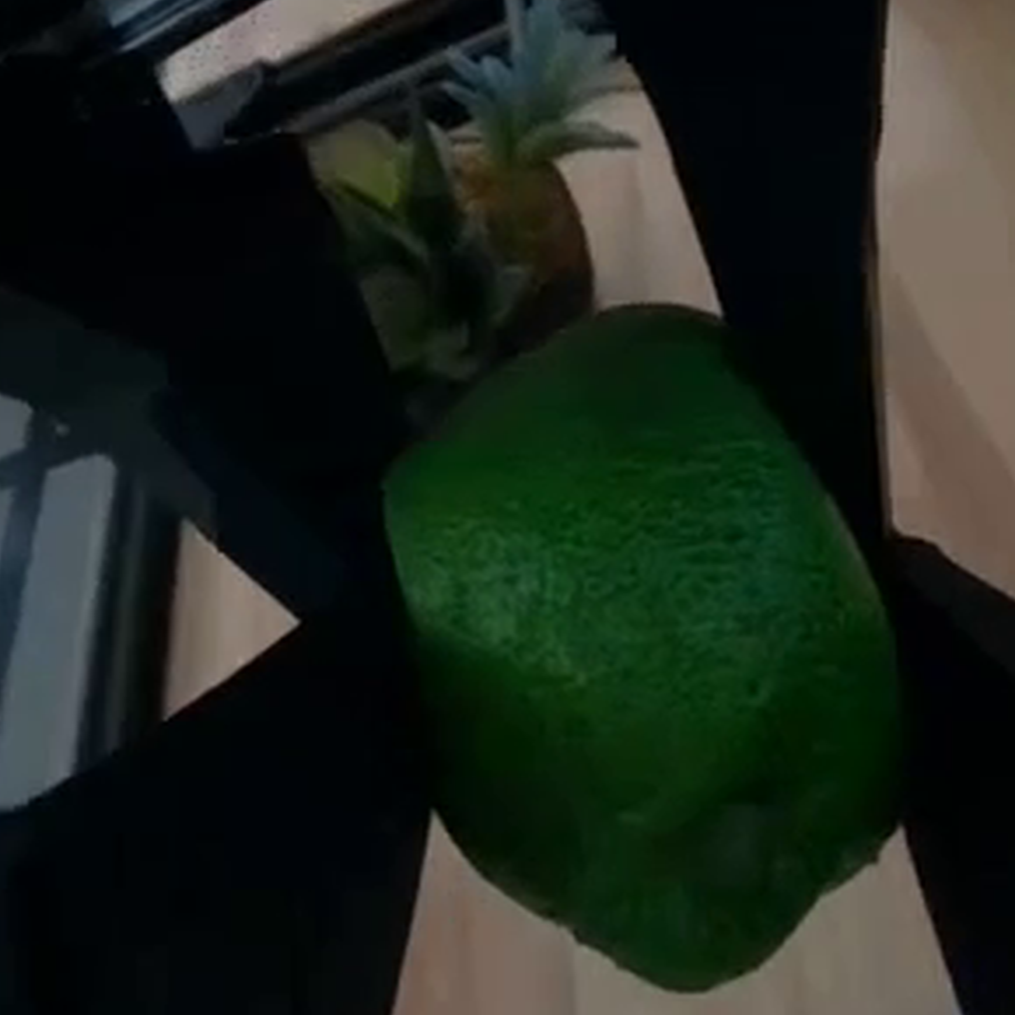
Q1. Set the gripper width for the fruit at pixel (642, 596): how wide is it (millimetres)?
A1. 37 mm.

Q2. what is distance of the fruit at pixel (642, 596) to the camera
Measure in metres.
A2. 0.083 m.

